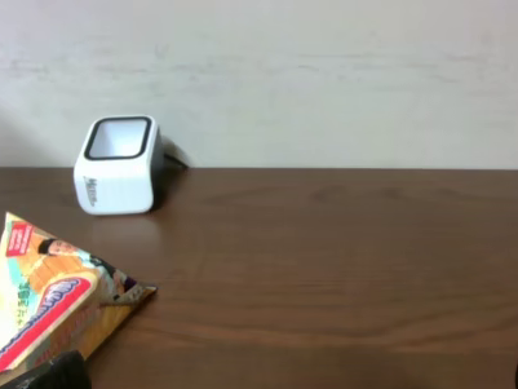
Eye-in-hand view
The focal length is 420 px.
1. The white barcode scanner would linger in the frame longest under a pan in which direction, left or right?
A) left
B) right
A) left
2. Would a student be correct in claiming the camera is closer to the snack packet at (x=61, y=297) than to the white barcode scanner?
A) yes
B) no
A) yes
3. Nudging the white barcode scanner so it sits nearer the image's vertical centre line means moving it which way, left or right?
A) right
B) left
A) right
